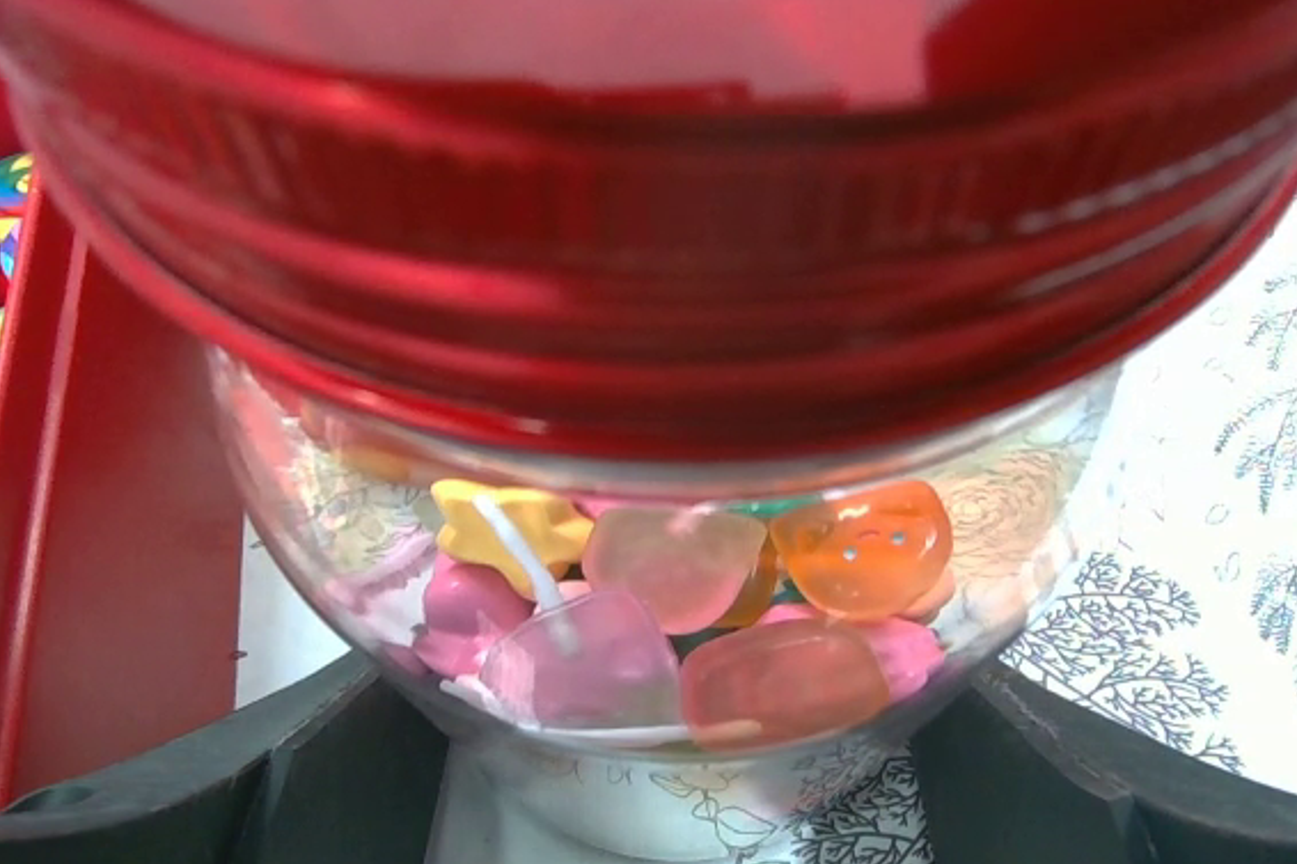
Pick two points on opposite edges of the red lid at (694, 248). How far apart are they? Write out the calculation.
Actual span: about 2.1 cm
Edges: (694, 24), (694, 454)
Span in pixels = 454 - 24 = 430 px
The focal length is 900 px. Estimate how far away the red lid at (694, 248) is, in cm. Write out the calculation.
Depth = focal length * actual span / span in pixels = 900 * 2.1 / 430 = 4.4 cm
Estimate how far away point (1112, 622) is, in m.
0.16
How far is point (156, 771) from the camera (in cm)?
7.9
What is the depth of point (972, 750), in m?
0.11
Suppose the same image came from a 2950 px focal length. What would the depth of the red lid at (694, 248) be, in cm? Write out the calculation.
Depth = focal length * actual span / span in pixels = 2950 * 2.1 / 430 = 14.4 cm
